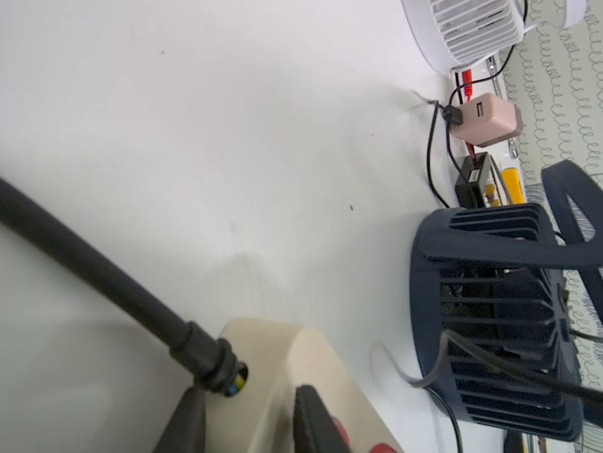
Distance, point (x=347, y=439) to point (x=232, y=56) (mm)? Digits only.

122

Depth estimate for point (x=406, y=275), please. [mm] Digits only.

243

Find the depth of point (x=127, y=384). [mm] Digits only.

95

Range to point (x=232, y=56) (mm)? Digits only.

136

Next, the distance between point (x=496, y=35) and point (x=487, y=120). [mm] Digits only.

63

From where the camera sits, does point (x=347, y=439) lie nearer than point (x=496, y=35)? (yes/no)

Yes

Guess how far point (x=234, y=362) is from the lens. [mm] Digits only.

95

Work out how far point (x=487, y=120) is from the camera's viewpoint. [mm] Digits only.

342

